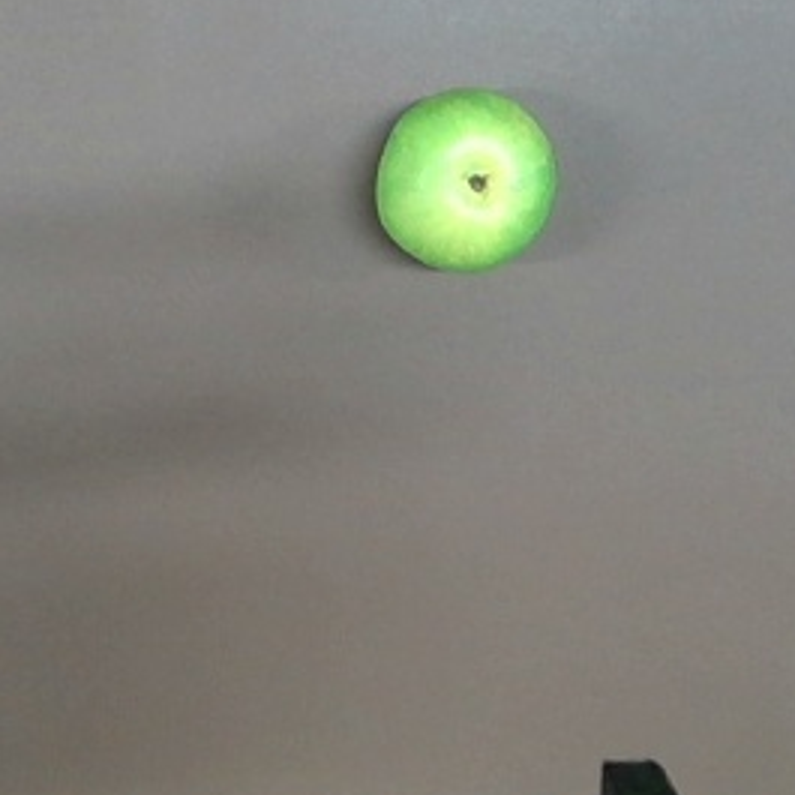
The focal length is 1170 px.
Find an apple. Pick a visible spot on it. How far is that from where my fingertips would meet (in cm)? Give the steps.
Where the fingertips would meet: pixel (261, 787), depth: about 16.4 cm
Apple: pixel (466, 172), depth: about 48.9 cm
Forward = object depth - fingertip depth = 48.9 - 16.4 = 32.5 cm
Right of the fingertips: about 6.5 cm
Down from the fingertips: about -14.1 cm
Straight-line distance = sqrt(forward^2 + right^2 + down^2) = sqrt(32.5^2 + 6.5^2 + (-14.1)^2) = 36.0 cm
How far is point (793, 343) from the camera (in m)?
0.57
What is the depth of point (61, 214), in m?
0.57
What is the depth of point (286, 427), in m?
0.59
